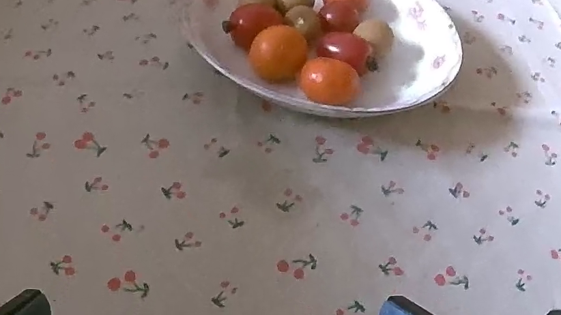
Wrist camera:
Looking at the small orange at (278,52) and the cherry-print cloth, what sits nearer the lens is the cherry-print cloth.
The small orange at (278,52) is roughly 3.4 cm across.
